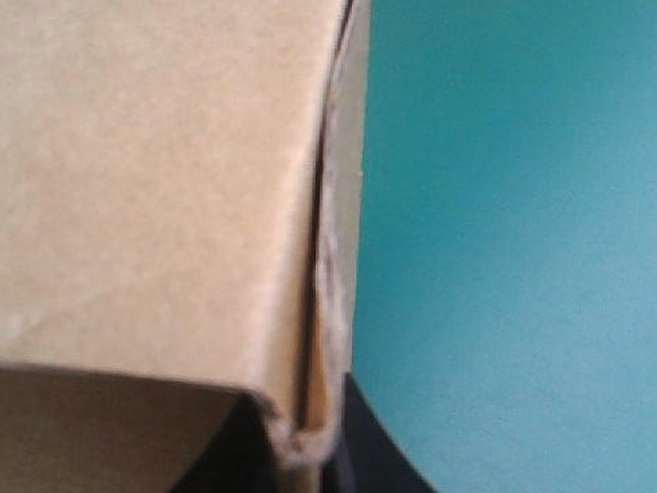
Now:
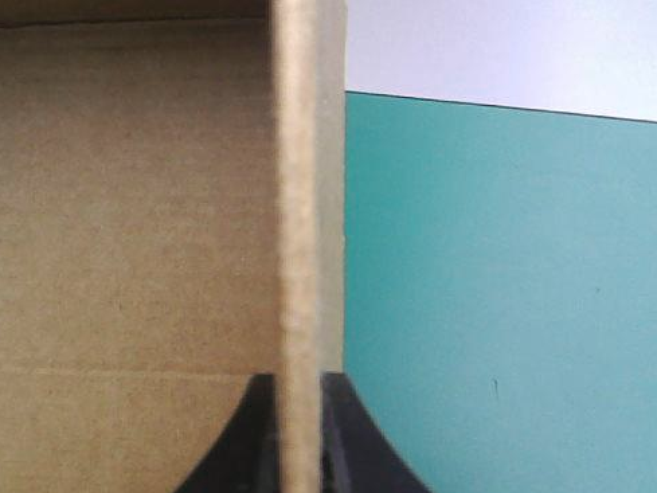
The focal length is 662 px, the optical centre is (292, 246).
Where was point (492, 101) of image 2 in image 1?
out of view
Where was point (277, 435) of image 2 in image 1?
on the gripper
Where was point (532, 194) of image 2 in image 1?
out of view
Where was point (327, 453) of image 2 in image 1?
on the gripper
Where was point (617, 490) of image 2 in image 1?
out of view
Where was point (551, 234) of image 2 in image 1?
out of view
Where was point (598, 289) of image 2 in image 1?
out of view
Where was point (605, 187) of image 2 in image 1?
out of view
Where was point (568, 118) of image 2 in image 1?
out of view
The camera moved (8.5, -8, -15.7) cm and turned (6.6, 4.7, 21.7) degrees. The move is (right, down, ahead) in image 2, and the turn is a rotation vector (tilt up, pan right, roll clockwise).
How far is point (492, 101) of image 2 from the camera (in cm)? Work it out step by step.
Same point in image 1: out of view, so can't triangulate
Estimated depth ≈ 51.2 cm
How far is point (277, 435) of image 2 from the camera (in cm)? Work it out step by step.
Same point in image 1: it moves with the camera, so can't triangulate
Estimated depth ≈ 9.4 cm
